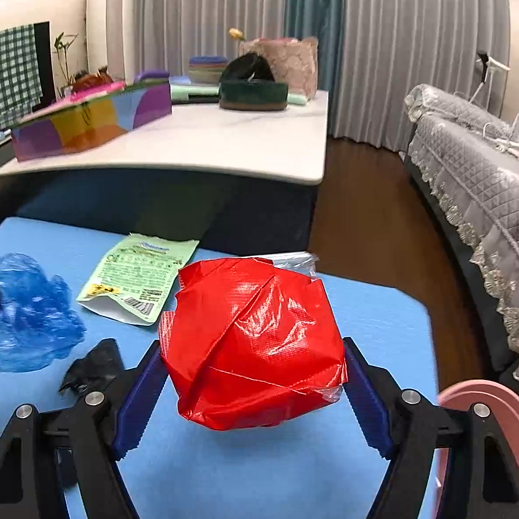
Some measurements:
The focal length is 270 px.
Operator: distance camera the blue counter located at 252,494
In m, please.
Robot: 0.132
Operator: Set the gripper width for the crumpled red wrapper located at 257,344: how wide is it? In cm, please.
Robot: 7.2
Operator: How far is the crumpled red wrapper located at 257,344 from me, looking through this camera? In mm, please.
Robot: 96
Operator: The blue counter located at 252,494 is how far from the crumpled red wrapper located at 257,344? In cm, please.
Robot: 12.0
